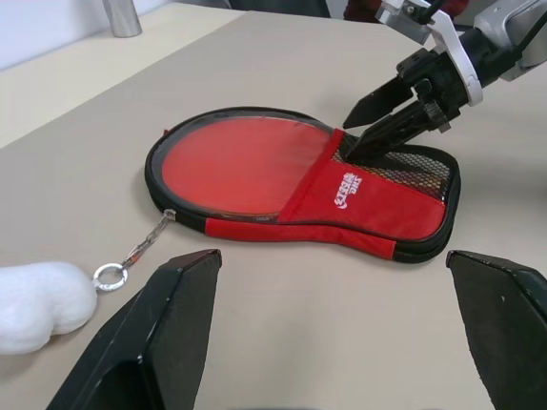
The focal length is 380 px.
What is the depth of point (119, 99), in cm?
47.7
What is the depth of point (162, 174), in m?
0.330
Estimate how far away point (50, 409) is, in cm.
5.6
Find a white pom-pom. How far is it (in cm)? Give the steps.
Location: (48, 297)
Edges: (48, 262), (48, 340)
Size in pixels = 340 - 262 = 78 px
True size ≈ 4.5 cm
Depth = focal length · true size / size in pixels = 380 · 4.5 / 78 = 21.9 cm
